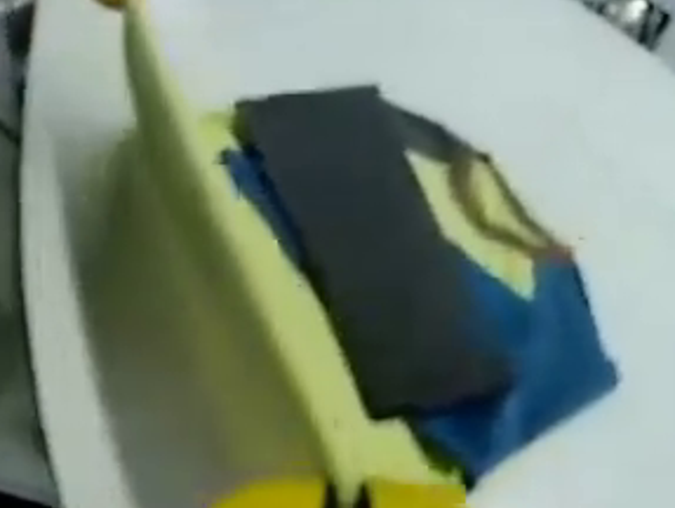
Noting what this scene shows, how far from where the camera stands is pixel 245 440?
0.231 meters

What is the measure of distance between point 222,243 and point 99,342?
0.480ft

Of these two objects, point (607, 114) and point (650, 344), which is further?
point (607, 114)

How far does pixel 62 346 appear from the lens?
0.241 metres

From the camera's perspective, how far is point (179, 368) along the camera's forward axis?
250mm

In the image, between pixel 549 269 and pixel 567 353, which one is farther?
pixel 549 269

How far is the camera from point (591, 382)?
28.5cm

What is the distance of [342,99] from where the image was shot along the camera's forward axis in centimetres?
43.9

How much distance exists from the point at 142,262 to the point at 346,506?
0.739ft

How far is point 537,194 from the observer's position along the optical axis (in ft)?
1.376

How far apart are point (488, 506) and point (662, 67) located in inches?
41.41

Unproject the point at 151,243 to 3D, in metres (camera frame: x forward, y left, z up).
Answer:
(0.301, 0.119, 0.006)

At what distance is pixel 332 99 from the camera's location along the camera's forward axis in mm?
436

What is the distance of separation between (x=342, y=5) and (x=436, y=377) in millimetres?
552

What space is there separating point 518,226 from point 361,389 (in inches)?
7.81

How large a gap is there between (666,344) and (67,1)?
2.560 feet

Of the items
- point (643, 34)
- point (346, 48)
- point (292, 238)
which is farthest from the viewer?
point (643, 34)

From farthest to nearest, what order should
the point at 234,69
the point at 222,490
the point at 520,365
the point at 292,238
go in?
the point at 234,69 → the point at 292,238 → the point at 520,365 → the point at 222,490

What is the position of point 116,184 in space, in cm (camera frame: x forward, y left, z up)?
(32.8, 15.9, 4.9)

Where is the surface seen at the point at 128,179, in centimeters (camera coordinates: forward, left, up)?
(33.5, 15.2, 5.4)

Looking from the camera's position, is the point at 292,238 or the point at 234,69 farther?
the point at 234,69

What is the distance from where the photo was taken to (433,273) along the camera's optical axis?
323 mm

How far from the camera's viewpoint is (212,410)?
23.9cm
